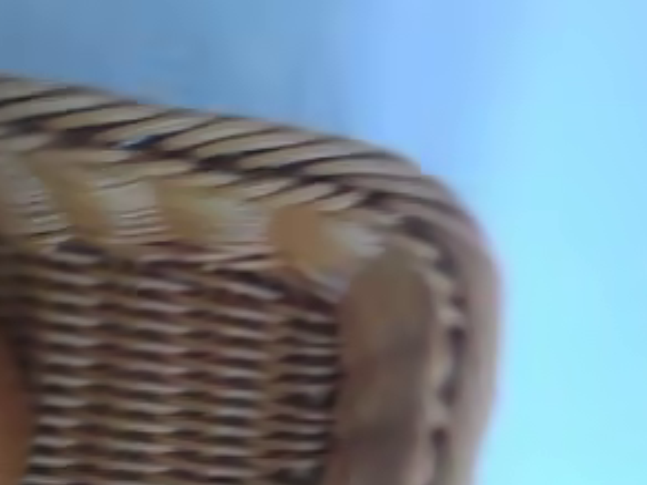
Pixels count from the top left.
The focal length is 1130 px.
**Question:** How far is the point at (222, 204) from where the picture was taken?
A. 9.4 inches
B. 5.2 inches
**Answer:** A

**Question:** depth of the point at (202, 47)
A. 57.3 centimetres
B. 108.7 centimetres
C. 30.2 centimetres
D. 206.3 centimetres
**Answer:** C

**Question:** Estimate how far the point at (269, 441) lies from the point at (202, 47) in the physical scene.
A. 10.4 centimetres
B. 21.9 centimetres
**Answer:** A

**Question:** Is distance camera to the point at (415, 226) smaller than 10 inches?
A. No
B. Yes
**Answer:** B

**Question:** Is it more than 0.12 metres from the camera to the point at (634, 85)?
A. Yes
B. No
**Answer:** A

